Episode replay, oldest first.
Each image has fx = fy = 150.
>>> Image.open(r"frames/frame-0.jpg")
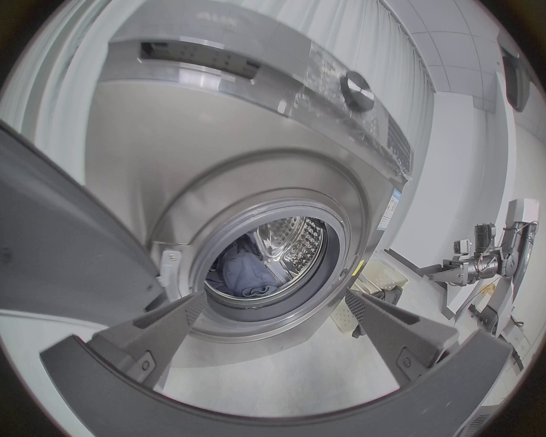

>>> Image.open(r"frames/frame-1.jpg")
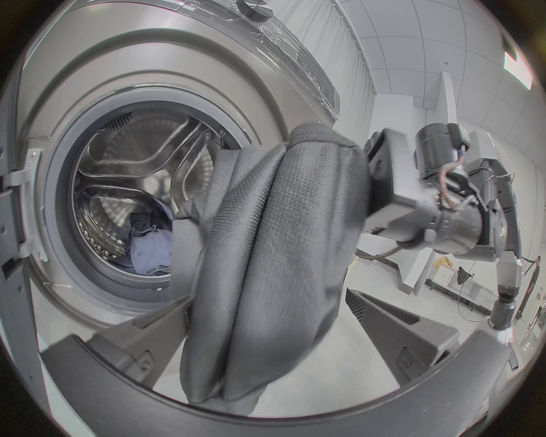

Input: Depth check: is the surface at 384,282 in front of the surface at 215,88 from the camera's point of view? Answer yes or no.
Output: No
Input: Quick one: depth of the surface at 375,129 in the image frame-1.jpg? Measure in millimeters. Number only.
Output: 1968
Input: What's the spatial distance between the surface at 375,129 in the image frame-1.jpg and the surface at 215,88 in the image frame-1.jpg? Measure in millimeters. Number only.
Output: 2895
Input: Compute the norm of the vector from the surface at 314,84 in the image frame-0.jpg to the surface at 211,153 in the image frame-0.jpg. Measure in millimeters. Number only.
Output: 134
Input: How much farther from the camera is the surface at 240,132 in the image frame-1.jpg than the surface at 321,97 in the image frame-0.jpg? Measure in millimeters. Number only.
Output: 51
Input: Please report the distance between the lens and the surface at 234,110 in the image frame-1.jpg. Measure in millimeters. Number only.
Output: 169
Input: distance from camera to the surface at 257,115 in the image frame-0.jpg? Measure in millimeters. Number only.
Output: 128
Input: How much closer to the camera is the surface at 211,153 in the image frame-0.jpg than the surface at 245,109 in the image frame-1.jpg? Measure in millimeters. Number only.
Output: 47
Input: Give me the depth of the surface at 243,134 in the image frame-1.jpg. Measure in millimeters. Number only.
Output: 186
